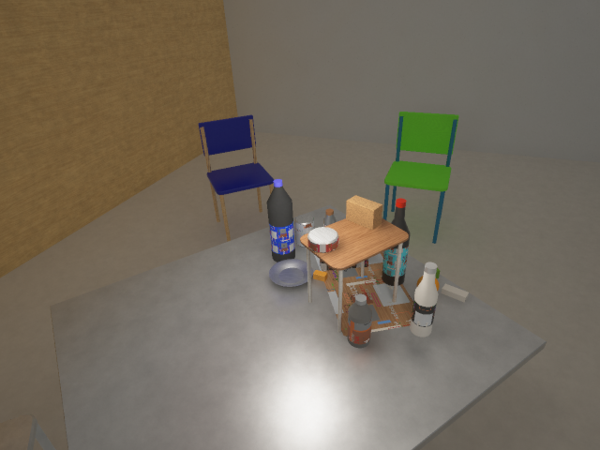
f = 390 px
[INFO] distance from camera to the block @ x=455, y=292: 1217 millimetres.
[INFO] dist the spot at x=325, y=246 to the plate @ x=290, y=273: 370 millimetres.
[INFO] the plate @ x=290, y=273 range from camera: 1363 millimetres.
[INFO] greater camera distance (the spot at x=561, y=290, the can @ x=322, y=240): The spot at x=561, y=290.
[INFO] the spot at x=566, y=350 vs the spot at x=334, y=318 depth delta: 842 millimetres.
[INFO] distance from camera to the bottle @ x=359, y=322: 1023 millimetres.
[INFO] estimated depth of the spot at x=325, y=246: 1026 millimetres.
